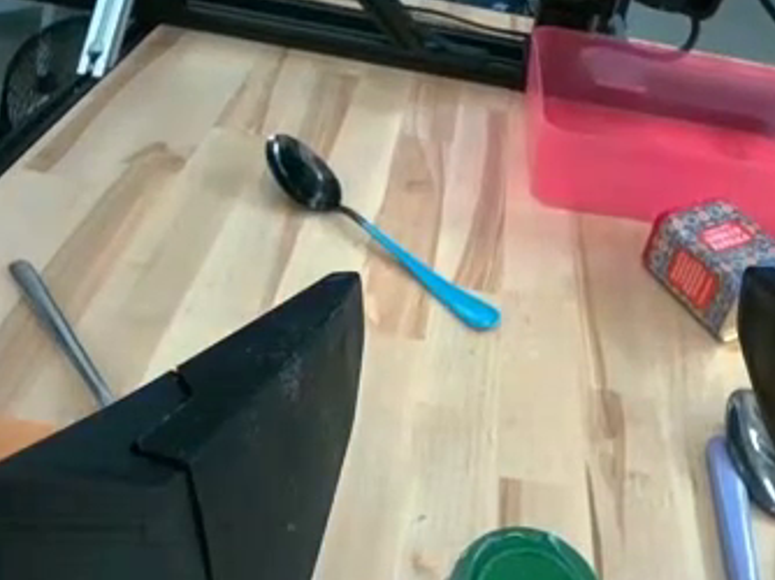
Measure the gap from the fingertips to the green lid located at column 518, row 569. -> 136 millimeters.
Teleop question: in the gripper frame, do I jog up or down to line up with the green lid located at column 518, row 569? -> Down.
